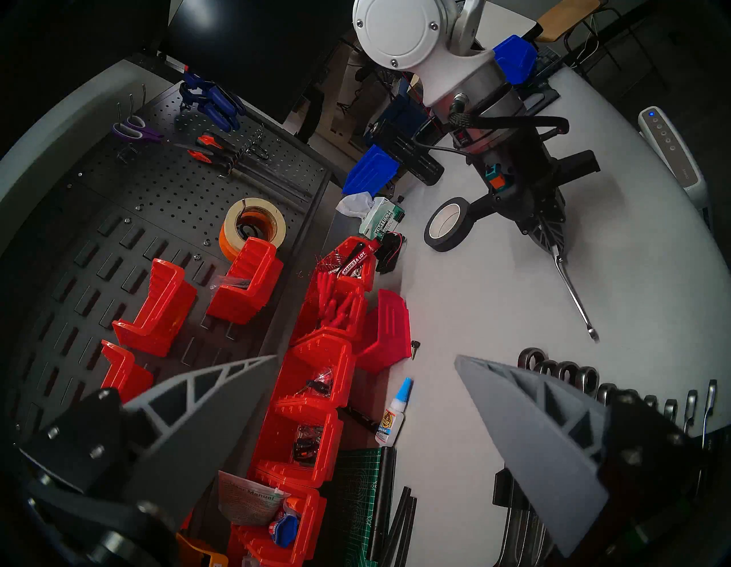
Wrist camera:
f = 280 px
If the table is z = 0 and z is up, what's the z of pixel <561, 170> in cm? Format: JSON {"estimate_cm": 10.3}
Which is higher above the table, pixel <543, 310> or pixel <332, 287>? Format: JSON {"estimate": "pixel <332, 287>"}
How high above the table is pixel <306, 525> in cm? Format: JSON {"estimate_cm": 11.4}
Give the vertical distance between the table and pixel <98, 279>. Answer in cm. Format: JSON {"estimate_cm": 52.1}
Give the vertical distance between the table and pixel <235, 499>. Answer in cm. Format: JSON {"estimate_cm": 18.2}
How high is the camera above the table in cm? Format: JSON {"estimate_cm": 30.8}
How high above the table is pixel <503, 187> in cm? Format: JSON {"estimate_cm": 15.8}
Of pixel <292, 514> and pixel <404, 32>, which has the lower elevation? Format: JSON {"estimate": "pixel <292, 514>"}
